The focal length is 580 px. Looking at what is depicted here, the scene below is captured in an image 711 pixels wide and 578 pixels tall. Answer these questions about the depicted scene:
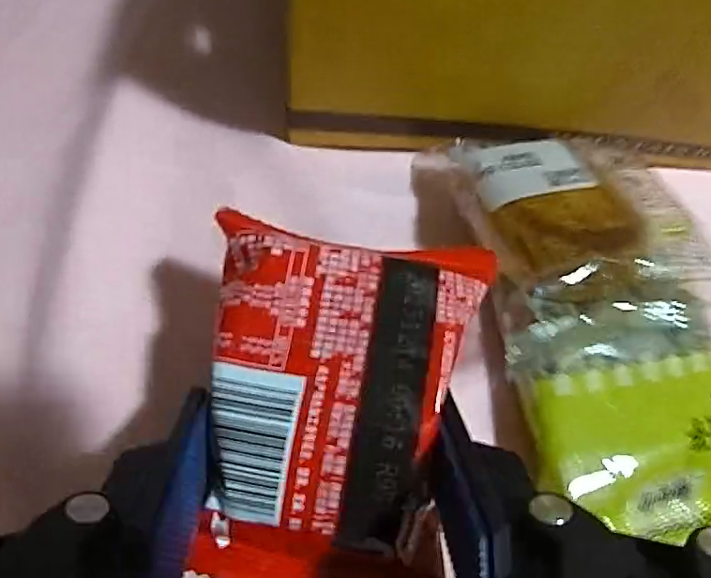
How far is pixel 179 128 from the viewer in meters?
0.186

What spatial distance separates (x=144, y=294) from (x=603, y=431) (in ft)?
0.441

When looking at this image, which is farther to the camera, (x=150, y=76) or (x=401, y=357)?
(x=150, y=76)

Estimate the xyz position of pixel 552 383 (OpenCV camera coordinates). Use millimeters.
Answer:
(53, 26, 148)

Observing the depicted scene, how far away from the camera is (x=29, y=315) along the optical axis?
0.153 meters

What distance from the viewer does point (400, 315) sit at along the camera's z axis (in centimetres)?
11.3

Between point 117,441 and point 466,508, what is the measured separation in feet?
0.326

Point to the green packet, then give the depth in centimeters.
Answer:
(635,427), 14.4 centimeters

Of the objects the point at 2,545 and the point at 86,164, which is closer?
the point at 2,545

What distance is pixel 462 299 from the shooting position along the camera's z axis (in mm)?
118

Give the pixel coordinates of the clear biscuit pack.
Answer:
[551,220]

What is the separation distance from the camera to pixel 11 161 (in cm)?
17.4

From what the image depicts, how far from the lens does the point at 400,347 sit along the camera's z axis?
11.2 centimetres

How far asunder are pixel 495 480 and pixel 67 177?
0.160 m

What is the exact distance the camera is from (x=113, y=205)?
0.169 metres

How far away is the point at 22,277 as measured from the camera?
15.8 cm

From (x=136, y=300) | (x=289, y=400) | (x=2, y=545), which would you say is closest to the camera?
(x=2, y=545)

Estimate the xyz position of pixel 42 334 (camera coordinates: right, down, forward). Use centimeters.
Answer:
(-9.1, 1.4, 15.1)

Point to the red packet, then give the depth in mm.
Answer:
[335,371], 110 mm

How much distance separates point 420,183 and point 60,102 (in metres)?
0.135
